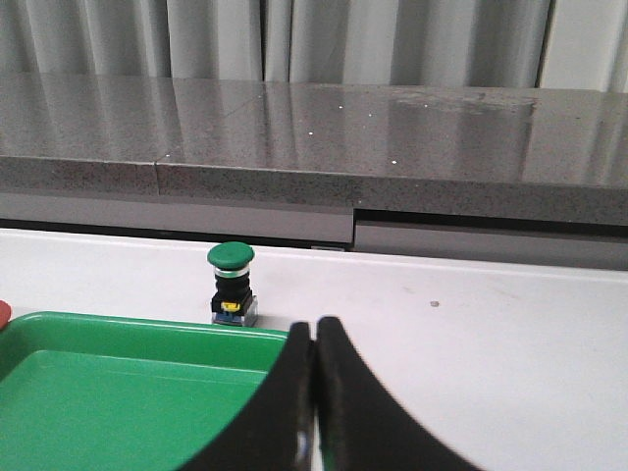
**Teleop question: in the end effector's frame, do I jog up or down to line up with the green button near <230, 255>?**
Move the gripper down.

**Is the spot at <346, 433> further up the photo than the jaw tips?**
No.

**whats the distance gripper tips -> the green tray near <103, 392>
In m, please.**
Approximately 0.299 m.

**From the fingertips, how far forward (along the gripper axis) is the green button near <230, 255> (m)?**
About 0.258 m, forward only.

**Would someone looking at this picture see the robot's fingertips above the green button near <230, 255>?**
No.

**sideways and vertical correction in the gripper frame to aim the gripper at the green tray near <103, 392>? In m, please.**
Go 0.156 m to the left and 0.169 m down.

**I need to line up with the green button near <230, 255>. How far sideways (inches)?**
2.8 in to the left.

